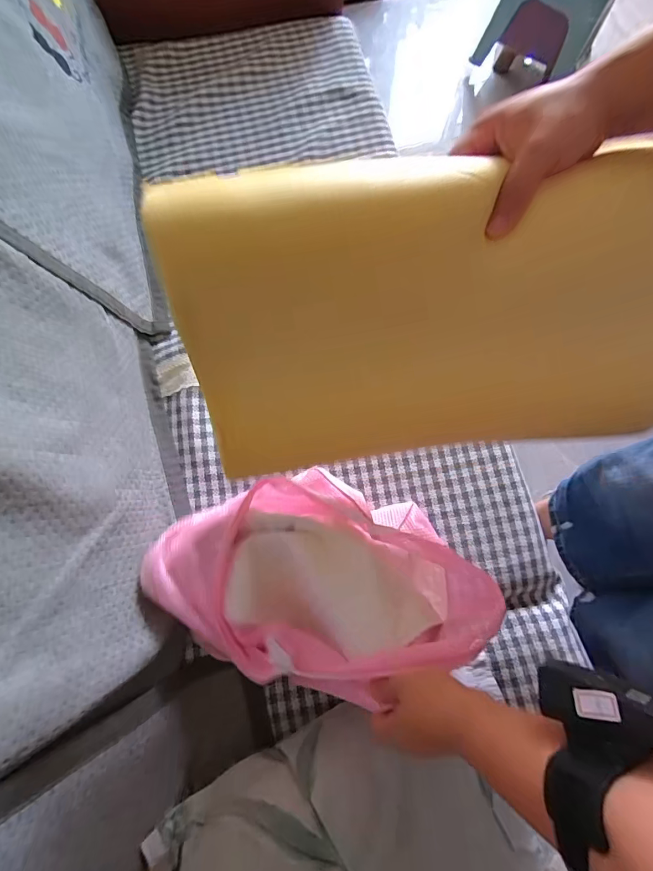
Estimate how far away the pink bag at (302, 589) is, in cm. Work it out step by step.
Edges: (254, 482), (463, 668)
Real size ~ 33.0 cm
Apparent size = sqrt((463 - 254)**2 + (668 - 482)**2) = 280 px
Focal length ~ 420 px
Depth = focal length * real size / apparent size = 420 * 33.0 / 280 = 49.5 cm
